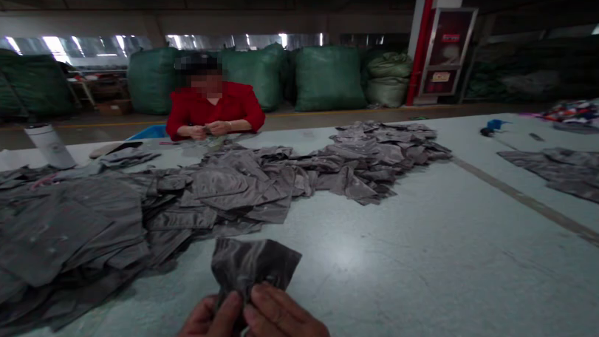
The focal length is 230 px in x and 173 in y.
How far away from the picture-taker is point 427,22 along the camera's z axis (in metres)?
3.48

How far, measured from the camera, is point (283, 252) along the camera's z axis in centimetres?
35.5

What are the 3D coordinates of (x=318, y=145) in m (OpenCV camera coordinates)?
(0.088, -0.145, 1.033)

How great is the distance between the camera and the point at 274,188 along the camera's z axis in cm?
66.2

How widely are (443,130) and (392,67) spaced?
4212mm

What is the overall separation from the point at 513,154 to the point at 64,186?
4.615 ft

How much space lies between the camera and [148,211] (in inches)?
20.10

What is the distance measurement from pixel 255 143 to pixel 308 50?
14.575 ft

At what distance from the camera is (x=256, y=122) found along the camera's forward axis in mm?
1162

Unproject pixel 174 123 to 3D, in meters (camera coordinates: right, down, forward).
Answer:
(-0.603, -0.285, 1.074)

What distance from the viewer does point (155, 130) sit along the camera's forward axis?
195.5 centimetres

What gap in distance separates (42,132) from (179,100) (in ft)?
1.64

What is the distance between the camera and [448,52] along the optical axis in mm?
4121

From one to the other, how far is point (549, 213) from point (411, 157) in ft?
1.18

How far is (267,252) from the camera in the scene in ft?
1.10

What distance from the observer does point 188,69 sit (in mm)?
1014

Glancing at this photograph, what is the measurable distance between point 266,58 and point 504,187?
179.03 inches

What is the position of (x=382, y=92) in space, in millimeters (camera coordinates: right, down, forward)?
(1883, -2252, 4719)
